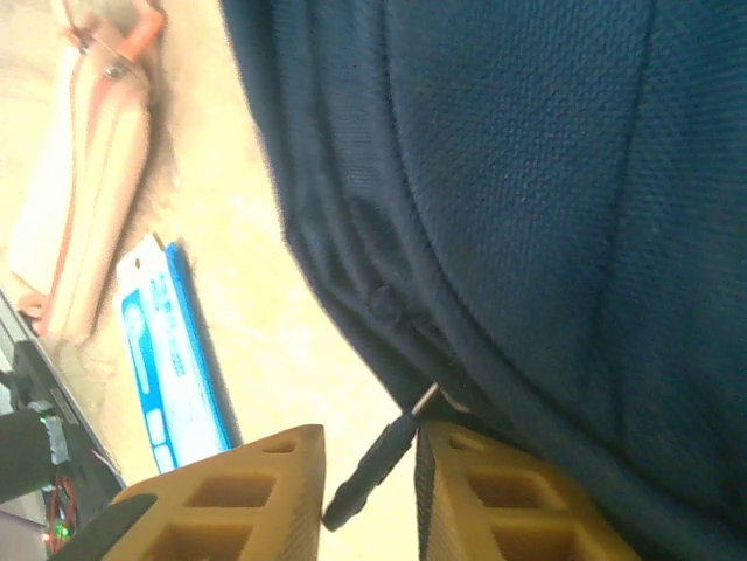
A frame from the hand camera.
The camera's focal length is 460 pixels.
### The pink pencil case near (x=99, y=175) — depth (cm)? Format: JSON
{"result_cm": 24.5}

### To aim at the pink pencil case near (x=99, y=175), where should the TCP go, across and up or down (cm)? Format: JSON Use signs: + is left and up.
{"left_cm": 15.1, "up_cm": 1.6}

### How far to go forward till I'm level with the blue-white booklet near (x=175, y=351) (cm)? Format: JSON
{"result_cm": 13.3}

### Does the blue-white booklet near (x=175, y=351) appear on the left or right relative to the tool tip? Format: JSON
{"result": "left"}

